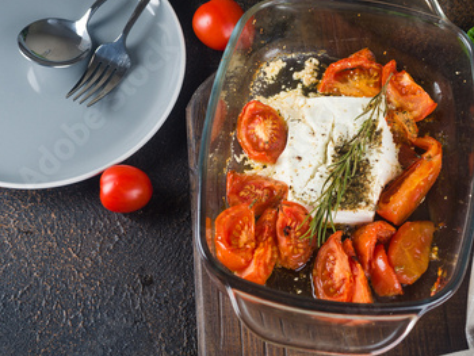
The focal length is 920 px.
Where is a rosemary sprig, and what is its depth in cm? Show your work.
Pixel: (344, 169)
Edges: (310, 237), (386, 84)
Size in pixels = √((386 - 310)² + (237 - 84)²) = 171 px
Actual size ≈ 13.0 cm
Distance from the camera = focal length × actual size / size in pixels = 920 × 13.0 / 171 = 69.9 cm
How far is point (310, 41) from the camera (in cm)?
76.9
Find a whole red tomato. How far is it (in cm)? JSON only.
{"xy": [217, 22], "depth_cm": 77.4}
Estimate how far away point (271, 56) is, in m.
0.765
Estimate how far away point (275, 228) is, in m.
0.702
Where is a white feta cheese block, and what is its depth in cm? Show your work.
Pixel: (322, 152)
Edges: (279, 94), (375, 203)
Size in pixels = √((375 - 279)² + (203 - 94)²) = 145 px
Actual size ≈ 11.4 cm
Distance from the camera = focal length × actual size / size in pixels = 920 × 11.4 / 145 = 72.3 cm
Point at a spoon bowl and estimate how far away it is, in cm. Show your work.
Pixel: (56, 41)
Edges: (18, 41), (91, 41)
Size in pixels = 91 - 18 = 73 px
Actual size ≈ 6.1 cm
Distance from the camera = focal length × actual size / size in pixels = 920 × 6.1 / 73 = 76.9 cm
